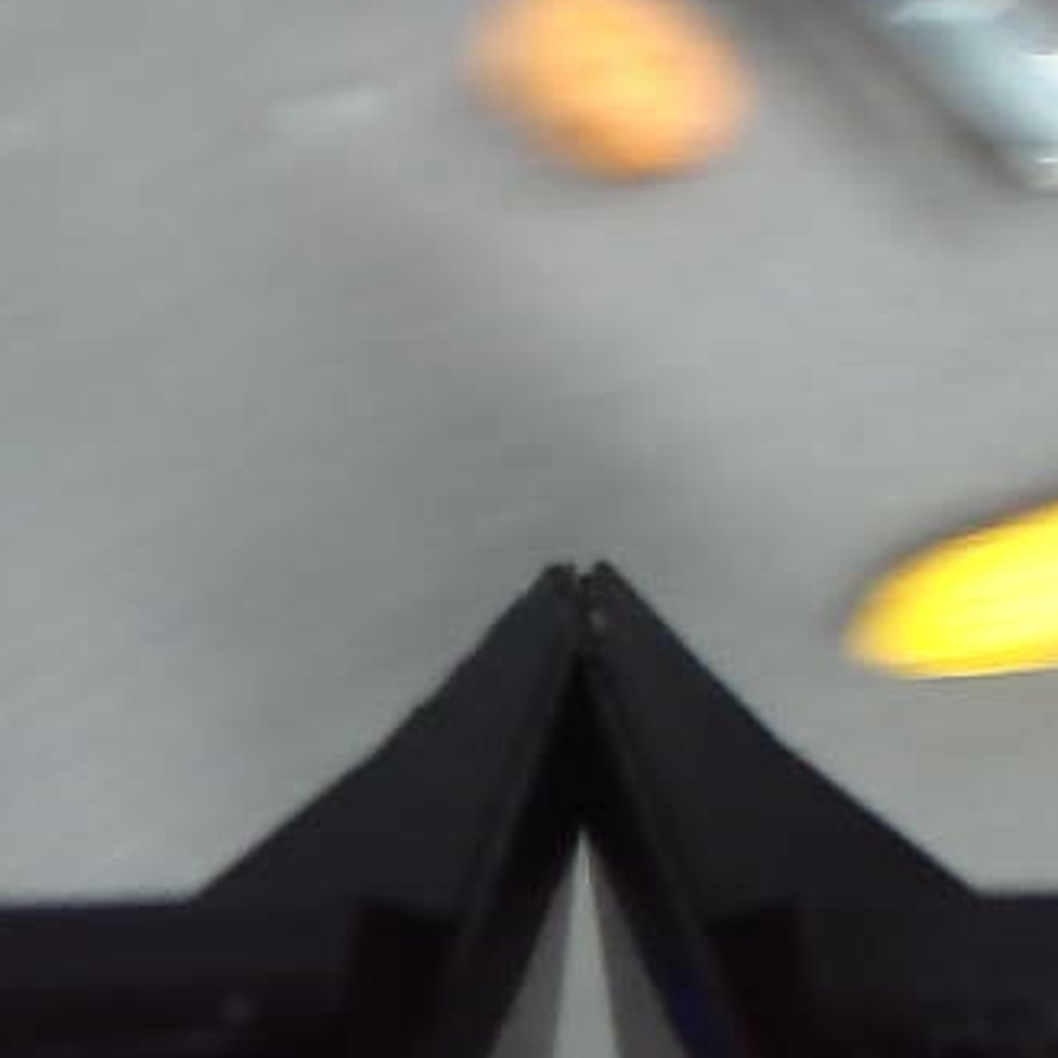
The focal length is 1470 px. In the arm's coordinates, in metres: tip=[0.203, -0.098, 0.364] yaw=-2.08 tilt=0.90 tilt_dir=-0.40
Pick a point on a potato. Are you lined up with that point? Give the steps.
Potato: pixel (613, 76)
Where the gripper would land if it went straight down: (768, 1042)
Gap right in the image ≈ -0.029 m
Gap up in the image ≈ 0.308 m
Image right, in the arm's axes = (cos(yaw), sin(yaw)) = (cos(-2.08), sin(-2.08)) = (-0.487, -0.873)
Image up, in the arm's axes = (-sin(yaw), cos(yaw)) = (0.873, -0.487)
Move = gap right × image right + gap up × image up = -0.029 × (-0.487, -0.873) + 0.308 × (0.873, -0.487) = (0.283, -0.125) m
Goal = tip + move = (0.203, -0.098) + (0.283, -0.125) = (0.486, -0.223) m
Distance to move = √(0.283² + (-0.125)²) = 0.309 m
Lined up (within 0.02 m)? 0.309 ≥ 0.02, so no
